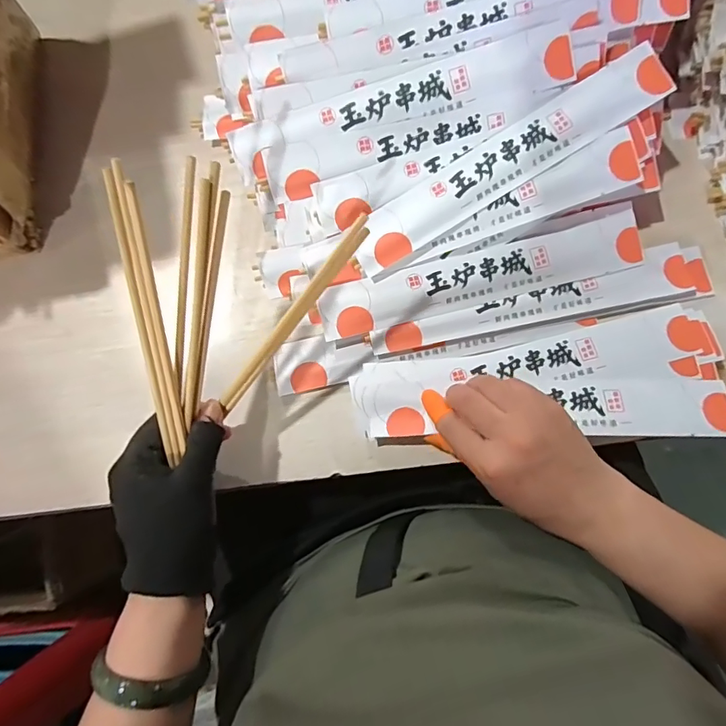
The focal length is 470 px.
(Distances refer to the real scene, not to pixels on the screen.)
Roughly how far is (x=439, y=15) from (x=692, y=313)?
313mm

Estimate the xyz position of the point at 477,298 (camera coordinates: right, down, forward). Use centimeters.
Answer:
(9.8, -5.6, 38.6)

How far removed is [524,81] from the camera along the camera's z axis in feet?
1.14

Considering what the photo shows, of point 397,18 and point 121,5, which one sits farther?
point 121,5

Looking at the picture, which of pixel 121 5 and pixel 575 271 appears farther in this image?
pixel 121 5

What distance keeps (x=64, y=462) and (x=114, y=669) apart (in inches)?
7.25

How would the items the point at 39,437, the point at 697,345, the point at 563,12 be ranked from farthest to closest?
the point at 39,437, the point at 697,345, the point at 563,12

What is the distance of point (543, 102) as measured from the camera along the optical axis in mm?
350

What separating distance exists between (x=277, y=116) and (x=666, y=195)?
13.75 inches

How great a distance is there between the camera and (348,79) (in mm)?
354

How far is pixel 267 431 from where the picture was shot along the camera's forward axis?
404 millimetres

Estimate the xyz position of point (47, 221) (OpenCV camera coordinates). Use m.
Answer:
(-0.302, -0.139, 0.448)

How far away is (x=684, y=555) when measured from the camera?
29.0cm

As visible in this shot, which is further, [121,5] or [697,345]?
[121,5]

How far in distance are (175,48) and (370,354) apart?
15.47 inches

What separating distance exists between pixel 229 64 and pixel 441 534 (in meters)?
0.41

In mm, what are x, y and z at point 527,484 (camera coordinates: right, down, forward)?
(107, 76, 306)

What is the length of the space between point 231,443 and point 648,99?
0.43 metres

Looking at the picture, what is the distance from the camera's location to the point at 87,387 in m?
0.43

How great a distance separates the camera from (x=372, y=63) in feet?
1.15

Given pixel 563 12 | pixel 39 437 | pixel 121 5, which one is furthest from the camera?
pixel 121 5

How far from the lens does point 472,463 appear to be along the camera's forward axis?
1.039 feet

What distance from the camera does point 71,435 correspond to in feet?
1.39
